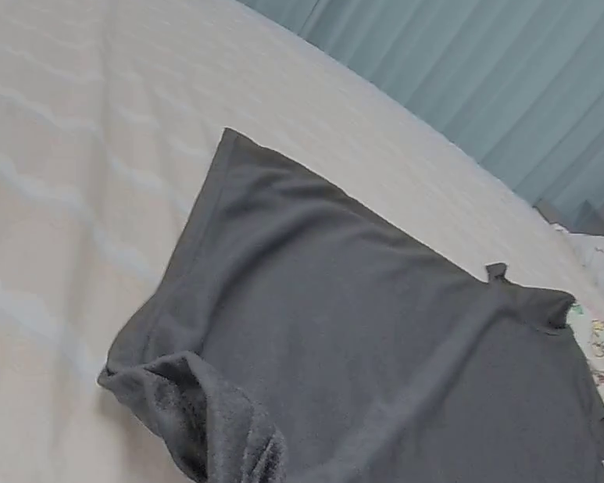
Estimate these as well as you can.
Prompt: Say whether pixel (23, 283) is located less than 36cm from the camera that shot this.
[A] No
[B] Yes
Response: [B]

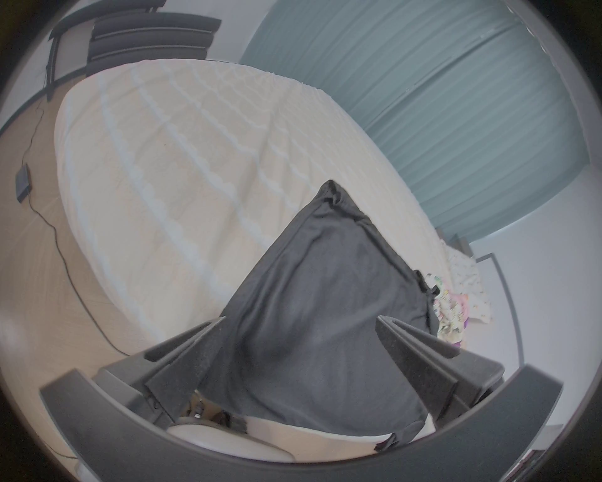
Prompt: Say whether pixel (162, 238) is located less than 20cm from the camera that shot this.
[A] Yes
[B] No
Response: [A]

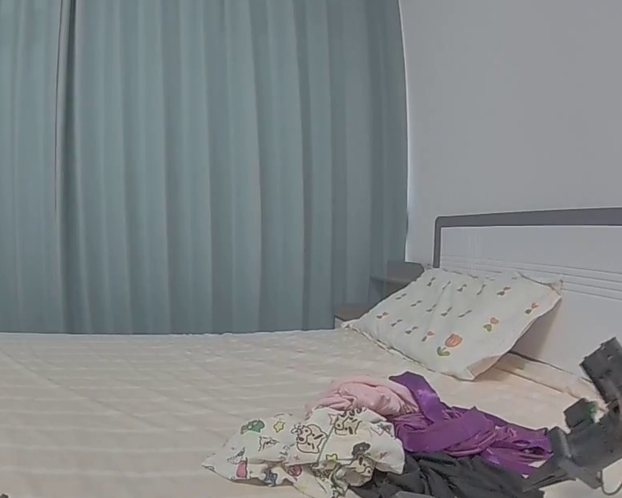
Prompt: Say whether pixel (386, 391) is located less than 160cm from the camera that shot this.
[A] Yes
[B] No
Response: [A]

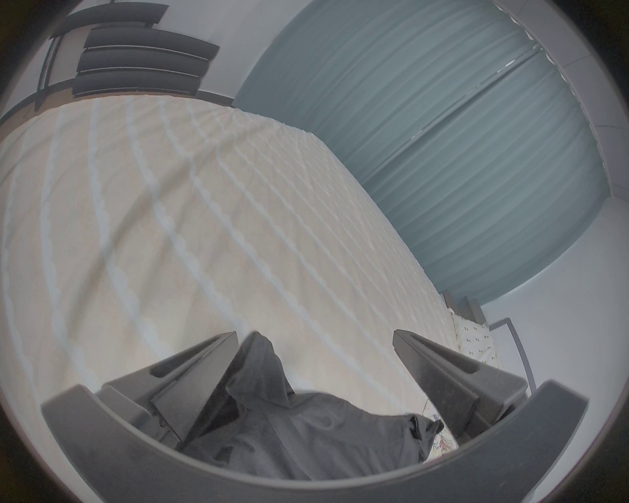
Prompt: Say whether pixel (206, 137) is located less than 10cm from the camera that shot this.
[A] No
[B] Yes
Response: [A]

